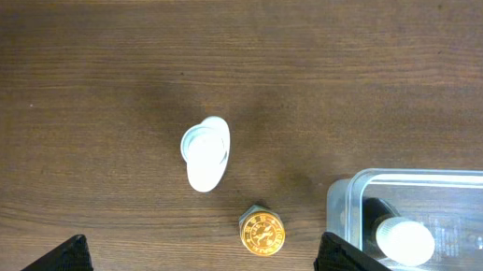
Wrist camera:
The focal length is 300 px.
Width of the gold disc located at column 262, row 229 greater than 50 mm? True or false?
False
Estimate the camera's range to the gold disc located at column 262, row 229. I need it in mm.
Maybe 274 mm.
